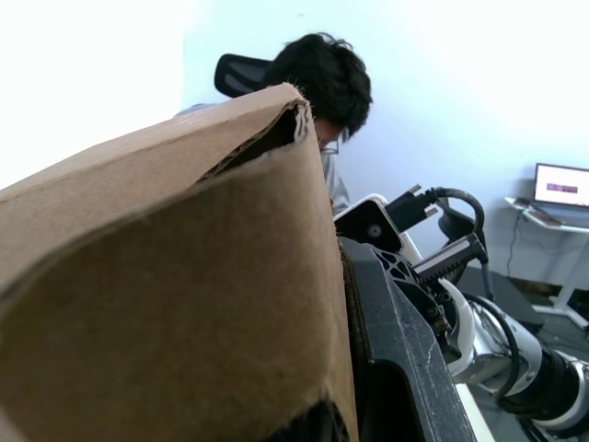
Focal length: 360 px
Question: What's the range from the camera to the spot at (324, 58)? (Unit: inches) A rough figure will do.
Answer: Depth: 33 in.

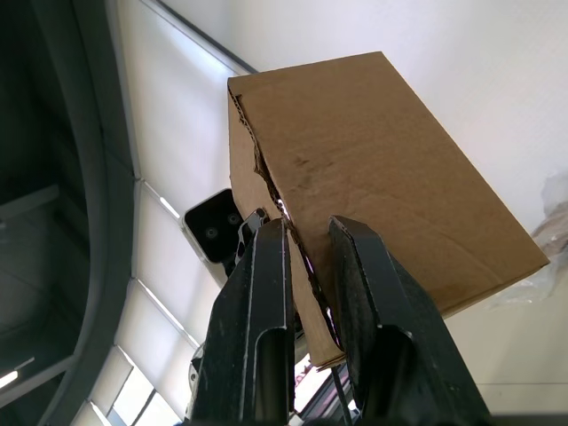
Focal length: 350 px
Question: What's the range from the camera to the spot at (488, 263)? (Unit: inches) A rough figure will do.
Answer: Depth: 4 in.

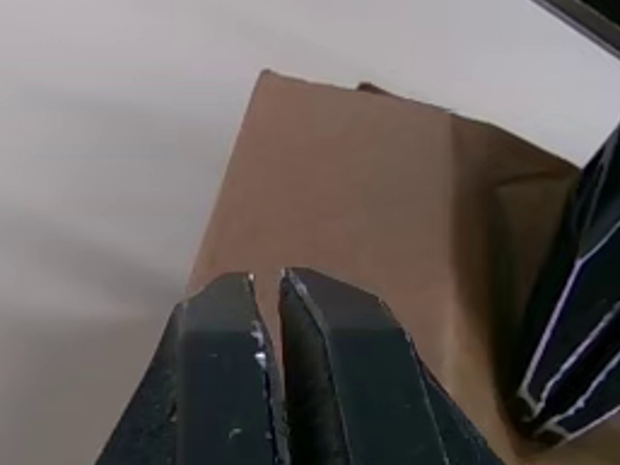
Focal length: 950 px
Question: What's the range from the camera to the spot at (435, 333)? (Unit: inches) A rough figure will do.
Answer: Depth: 5 in.

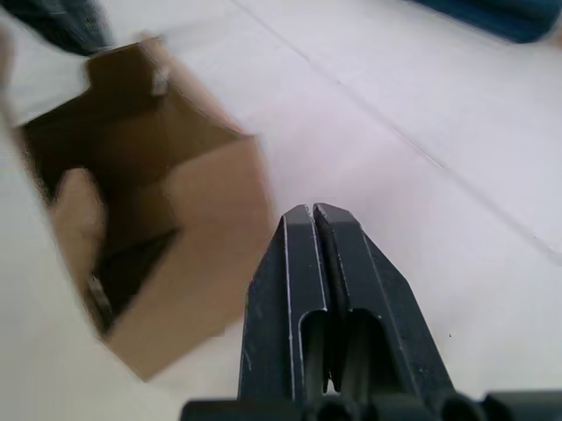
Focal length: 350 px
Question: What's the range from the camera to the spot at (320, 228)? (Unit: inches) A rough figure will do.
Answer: Depth: 3 in.

